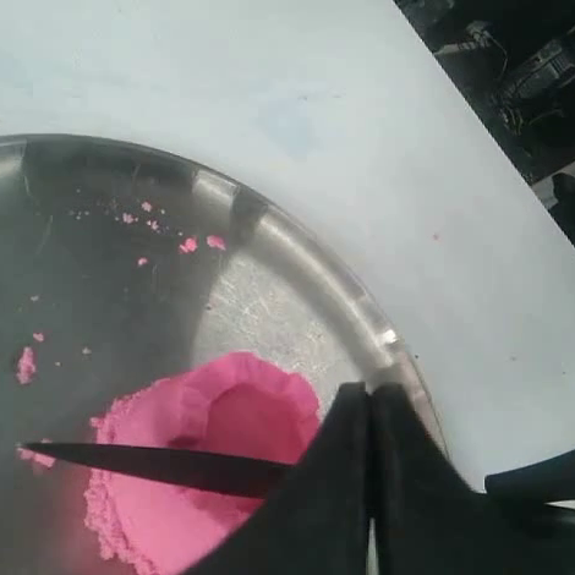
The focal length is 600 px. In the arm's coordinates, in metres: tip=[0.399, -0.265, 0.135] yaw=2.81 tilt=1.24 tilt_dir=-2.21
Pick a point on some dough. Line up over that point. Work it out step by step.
Dough: at (176, 514)
Spot straight below the gripper: (141, 559)
Offset right in the picture ~ 0.002 m
Offset up in the picture ~ 0.010 m
Picture right, in the arm's axes = (cos(yaw), sin(yaw)) = (cos(2.81), sin(2.81)) = (-0.946, 0.326)
Picture up, in the arm's axes = (-sin(yaw), cos(yaw)) = (-0.326, -0.946)
Move = offset right * picture right + offset up * picture up = 0.002 * (-0.946, 0.326) + 0.010 * (-0.326, -0.946) = (-0.005, -0.009) m
Target = tip + move = (0.399, -0.265) + (-0.005, -0.009) = (0.394, -0.274) m
Distance to move = sqrt((-0.005)**2 + (-0.009)**2) = 0.010 m
Already lined up (within 0.02 m)? 0.010 < 0.02, so yes
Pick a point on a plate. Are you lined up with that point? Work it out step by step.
Plate: at (291, 251)
Spot straight below the gripper: (141, 559)
Offset right in the picture ~ 0.034 m
Offset up in the picture ~ 0.145 m
Picture right, in the arm's axes = (cos(yaw), sin(yaw)) = (cos(2.81), sin(2.81)) = (-0.946, 0.326)
Picture up, in the arm's axes = (-sin(yaw), cos(yaw)) = (-0.326, -0.946)
Move = offset right * picture right + offset up * picture up = 0.034 * (-0.946, 0.326) + 0.145 * (-0.326, -0.946) = (-0.079, -0.126) m
Target = tip + move = (0.399, -0.265) + (-0.079, -0.126) = (0.320, -0.391) m
Distance to move = sqrt((-0.079)**2 + (-0.126)**2) = 0.149 m
Lined up (within 0.02 m)? 0.149 >= 0.02, so no
